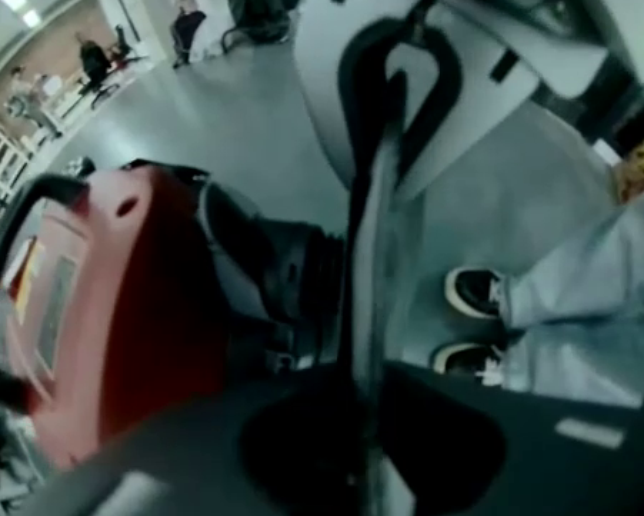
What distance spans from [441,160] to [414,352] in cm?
44.7

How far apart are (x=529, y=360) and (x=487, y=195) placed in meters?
0.502

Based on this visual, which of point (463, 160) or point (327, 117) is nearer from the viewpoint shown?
point (327, 117)

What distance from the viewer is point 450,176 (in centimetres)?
57.4

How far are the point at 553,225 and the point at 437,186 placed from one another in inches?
17.49

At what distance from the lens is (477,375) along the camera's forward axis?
327mm

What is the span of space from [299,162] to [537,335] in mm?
811

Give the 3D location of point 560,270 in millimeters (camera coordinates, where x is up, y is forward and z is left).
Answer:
(-28, 263, -455)

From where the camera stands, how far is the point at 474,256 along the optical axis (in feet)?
1.620

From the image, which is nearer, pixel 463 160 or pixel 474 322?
pixel 474 322

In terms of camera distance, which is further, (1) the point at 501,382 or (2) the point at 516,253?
(2) the point at 516,253

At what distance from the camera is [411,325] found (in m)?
0.439

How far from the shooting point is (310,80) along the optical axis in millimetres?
69

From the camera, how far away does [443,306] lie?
44.1 centimetres

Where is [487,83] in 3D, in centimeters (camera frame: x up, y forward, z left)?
(5.7, 4.4, -5.0)

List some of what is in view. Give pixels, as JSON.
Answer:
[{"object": "dust bag", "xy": [381, 303]}, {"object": "red lid", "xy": [103, 303]}]

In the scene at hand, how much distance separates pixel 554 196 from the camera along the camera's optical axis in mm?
484

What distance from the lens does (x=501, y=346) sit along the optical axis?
35.7 cm
